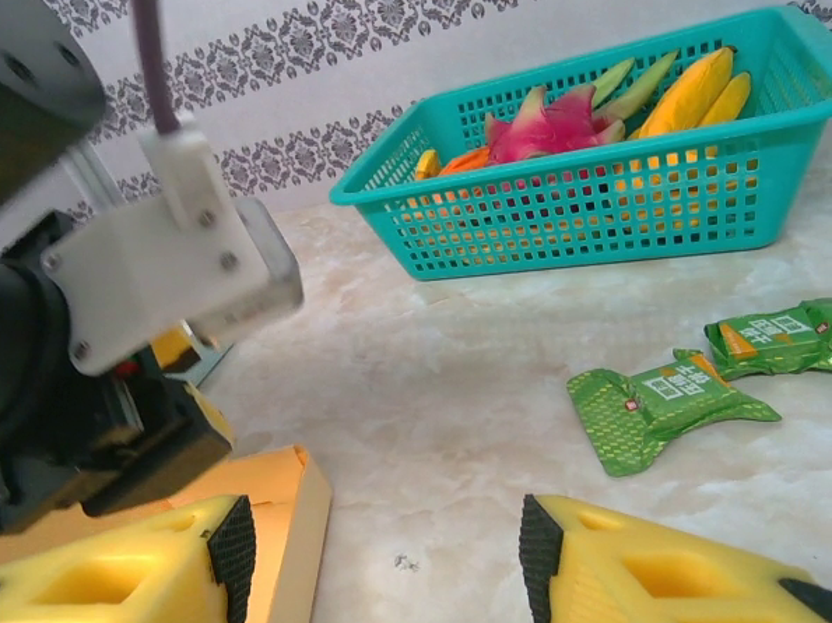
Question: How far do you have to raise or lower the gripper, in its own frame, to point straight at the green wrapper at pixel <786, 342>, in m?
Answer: Move 0.062 metres down.

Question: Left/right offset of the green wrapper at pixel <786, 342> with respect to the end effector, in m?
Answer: 0.207 metres to the right, approximately.

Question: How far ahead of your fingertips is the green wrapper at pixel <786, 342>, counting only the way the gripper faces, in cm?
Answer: About 17.6 centimetres.

